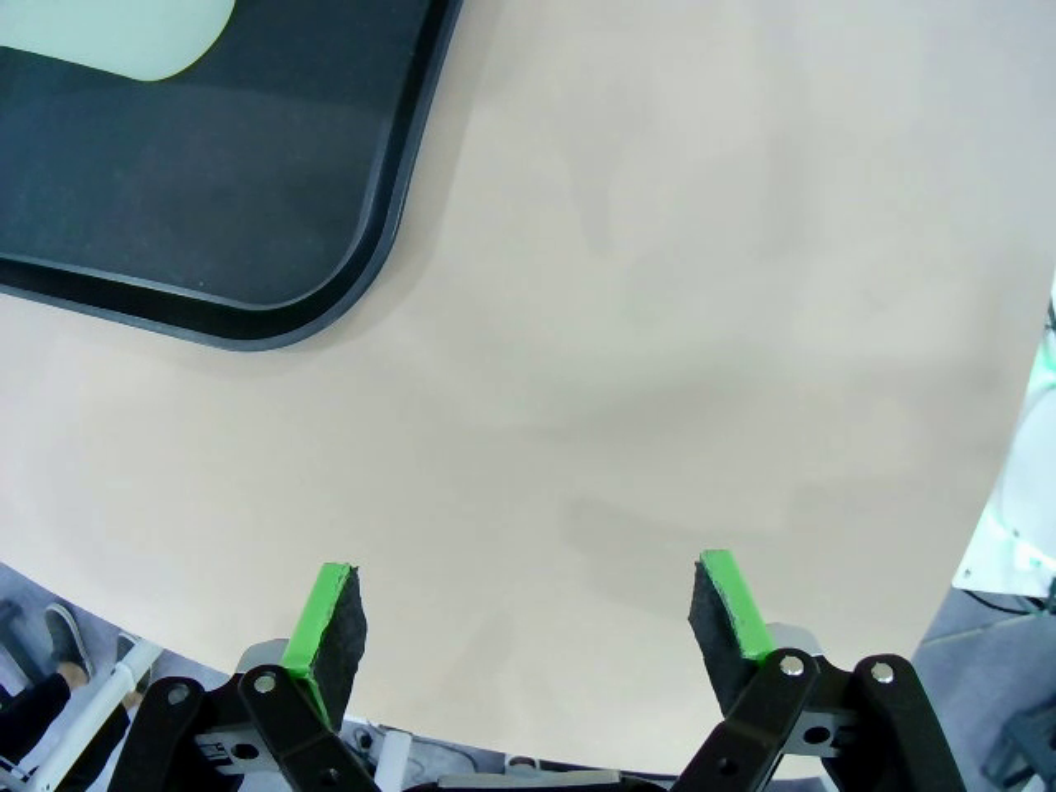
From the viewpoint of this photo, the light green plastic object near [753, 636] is 10 centimeters away.
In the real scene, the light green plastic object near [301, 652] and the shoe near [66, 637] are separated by 176 centimeters, point to point.
